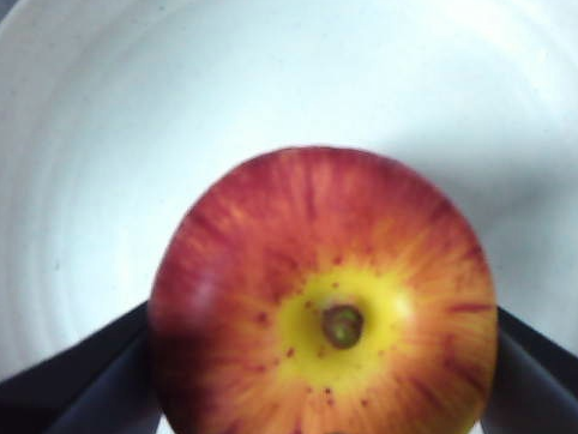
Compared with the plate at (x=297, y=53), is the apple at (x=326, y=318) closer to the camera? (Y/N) Y
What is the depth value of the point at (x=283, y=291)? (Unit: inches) 3.4 in or so.
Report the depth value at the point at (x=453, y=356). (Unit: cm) Close to 8.6 cm.
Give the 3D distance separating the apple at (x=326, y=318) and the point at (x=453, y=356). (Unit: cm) Close to 2.1 cm.
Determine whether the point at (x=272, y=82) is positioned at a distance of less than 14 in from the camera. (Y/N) Y
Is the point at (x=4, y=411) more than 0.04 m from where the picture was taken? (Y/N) Y
